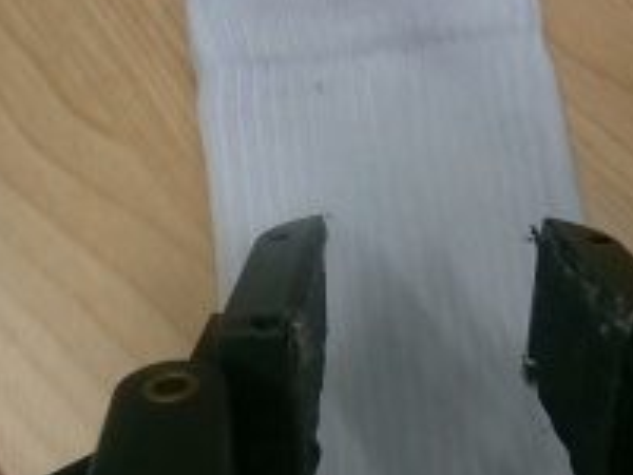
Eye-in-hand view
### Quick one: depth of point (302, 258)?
Approximately 9.2 centimetres.

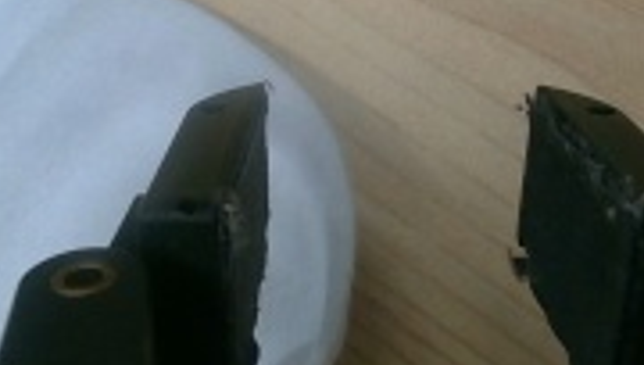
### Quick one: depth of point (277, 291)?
Approximately 14.0 centimetres.

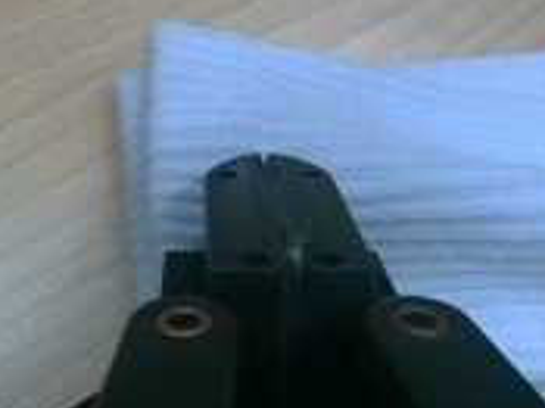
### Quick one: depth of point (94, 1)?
Approximately 14.0 centimetres.

